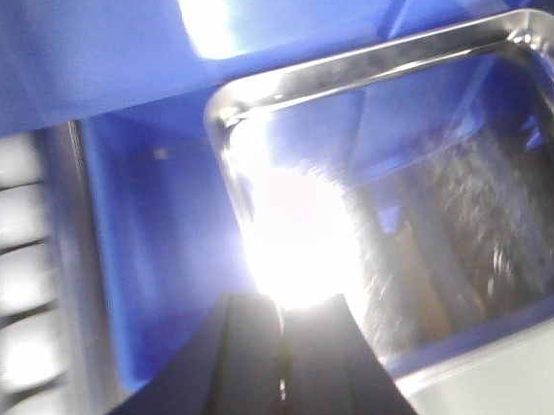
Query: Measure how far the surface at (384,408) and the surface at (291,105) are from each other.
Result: approximately 26.7 cm
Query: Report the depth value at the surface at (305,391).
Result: approximately 8.2 cm
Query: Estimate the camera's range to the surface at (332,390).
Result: approximately 8.2 cm
